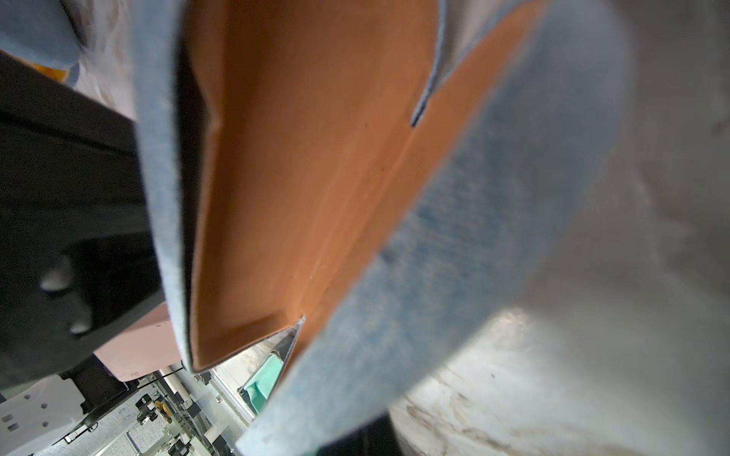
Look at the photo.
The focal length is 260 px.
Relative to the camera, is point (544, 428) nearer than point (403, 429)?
yes
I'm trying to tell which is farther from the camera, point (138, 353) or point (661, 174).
point (138, 353)
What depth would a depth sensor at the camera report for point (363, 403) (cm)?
~6.2cm
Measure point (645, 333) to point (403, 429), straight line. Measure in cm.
~12.3cm
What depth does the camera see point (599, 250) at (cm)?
~5.9cm
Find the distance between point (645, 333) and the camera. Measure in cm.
~6.0cm
